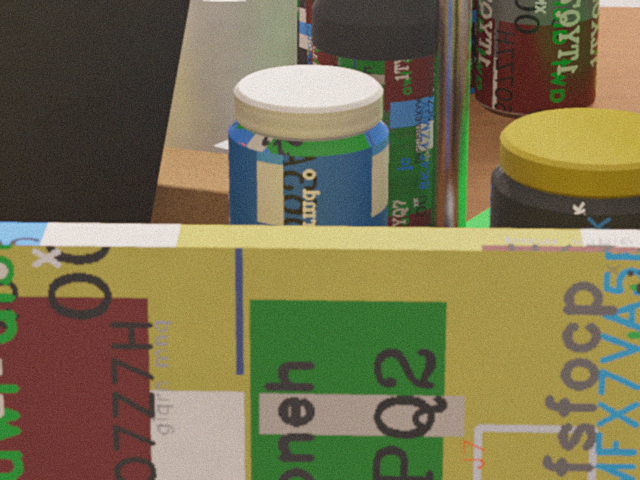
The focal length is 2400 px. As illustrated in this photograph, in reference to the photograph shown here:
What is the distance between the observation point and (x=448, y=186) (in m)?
1.206

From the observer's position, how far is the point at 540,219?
3.234ft

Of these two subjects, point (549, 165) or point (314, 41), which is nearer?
point (549, 165)

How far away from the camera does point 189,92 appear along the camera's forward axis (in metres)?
1.323

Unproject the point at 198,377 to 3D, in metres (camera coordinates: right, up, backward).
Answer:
(-0.040, -0.045, -0.782)

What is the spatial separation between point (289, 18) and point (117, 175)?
22.2 centimetres

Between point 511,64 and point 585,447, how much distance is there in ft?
2.194

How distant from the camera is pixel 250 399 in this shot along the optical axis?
0.785 meters

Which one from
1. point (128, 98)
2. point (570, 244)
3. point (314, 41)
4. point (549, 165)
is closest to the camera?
point (570, 244)

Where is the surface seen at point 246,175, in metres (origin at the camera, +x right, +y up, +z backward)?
(-0.031, 0.027, -1.008)

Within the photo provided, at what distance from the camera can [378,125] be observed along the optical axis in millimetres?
1018

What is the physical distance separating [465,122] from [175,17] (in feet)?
0.569

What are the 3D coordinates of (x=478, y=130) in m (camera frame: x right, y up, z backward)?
(0.094, 0.065, -1.427)

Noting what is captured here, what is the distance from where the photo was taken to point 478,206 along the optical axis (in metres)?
1.305

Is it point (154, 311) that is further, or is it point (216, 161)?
point (216, 161)

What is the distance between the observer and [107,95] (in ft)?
3.625

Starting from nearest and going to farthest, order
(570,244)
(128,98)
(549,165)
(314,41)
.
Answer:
1. (570,244)
2. (549,165)
3. (128,98)
4. (314,41)

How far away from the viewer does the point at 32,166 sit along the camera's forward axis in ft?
3.610

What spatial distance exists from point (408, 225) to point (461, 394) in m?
0.449

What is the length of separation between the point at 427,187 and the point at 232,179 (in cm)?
22.7

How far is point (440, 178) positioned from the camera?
120.6 cm

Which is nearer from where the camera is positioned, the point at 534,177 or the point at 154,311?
the point at 154,311

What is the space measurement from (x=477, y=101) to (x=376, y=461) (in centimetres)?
69.7
